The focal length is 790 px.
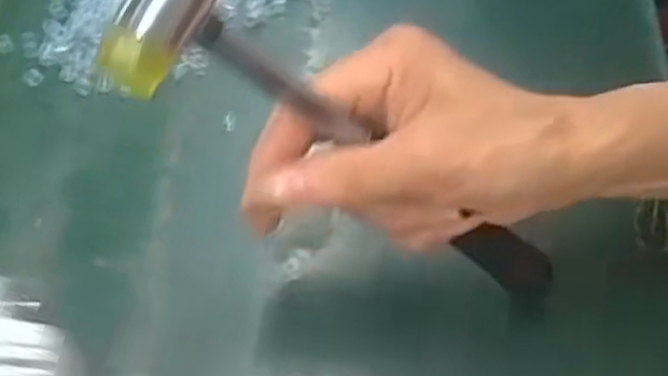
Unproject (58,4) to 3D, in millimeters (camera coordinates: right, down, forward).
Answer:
(-170, -113, 471)

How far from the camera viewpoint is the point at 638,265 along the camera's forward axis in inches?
17.24

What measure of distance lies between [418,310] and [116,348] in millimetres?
170

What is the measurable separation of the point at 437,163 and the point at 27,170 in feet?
0.822

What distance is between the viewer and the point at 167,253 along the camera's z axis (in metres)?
0.425

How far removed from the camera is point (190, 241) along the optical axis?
0.433 m

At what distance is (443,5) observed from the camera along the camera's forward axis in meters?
0.540

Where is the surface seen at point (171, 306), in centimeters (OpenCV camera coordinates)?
(-8.9, 6.3, 43.6)

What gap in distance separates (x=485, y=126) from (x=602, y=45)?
295 mm

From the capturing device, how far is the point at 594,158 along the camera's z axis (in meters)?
0.303

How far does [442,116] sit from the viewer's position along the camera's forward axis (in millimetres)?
285

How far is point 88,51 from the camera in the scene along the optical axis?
456 millimetres

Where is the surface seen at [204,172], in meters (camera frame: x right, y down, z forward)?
(-0.072, -0.009, 0.434)

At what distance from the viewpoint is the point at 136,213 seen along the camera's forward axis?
1.375ft

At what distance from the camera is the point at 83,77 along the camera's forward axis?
448mm
